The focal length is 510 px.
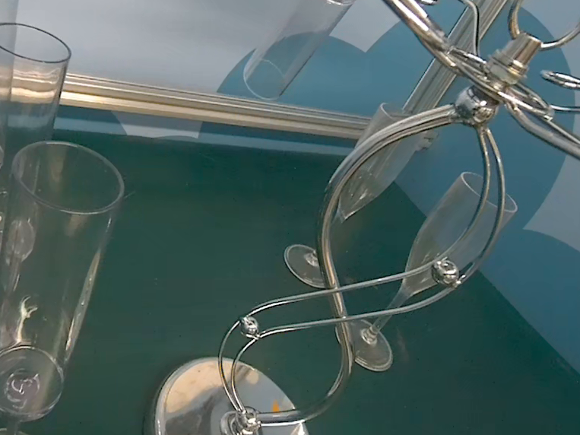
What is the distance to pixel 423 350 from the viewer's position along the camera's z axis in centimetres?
65.6

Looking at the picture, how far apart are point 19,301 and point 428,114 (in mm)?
218

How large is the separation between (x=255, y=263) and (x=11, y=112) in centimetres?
38.2

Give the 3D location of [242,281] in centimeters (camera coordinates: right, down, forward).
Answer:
(-5.9, 6.9, 58.1)

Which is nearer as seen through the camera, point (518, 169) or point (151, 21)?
point (151, 21)

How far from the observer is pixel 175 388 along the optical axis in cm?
41.5

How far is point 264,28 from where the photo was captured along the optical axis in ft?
2.364

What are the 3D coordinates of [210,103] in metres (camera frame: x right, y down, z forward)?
(-0.116, -0.146, 0.700)

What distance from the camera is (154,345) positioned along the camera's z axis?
456 millimetres

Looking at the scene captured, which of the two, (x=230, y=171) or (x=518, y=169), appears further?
(x=518, y=169)

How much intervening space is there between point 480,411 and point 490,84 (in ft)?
1.528

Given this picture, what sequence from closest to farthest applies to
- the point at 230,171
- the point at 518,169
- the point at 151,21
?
the point at 151,21, the point at 230,171, the point at 518,169

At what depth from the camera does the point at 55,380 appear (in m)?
0.248

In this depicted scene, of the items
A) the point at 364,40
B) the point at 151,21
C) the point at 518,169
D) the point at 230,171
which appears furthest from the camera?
the point at 518,169

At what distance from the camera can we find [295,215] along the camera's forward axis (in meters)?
0.740

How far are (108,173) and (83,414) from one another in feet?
0.797

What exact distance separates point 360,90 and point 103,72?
468 mm

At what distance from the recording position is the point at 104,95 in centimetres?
59.3

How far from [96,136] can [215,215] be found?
188mm

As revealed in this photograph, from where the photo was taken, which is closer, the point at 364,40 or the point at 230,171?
the point at 230,171

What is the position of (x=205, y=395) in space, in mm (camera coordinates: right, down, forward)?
(-74, 139, 427)

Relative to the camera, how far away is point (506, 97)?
25.0 cm

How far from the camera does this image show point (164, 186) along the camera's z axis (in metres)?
0.636
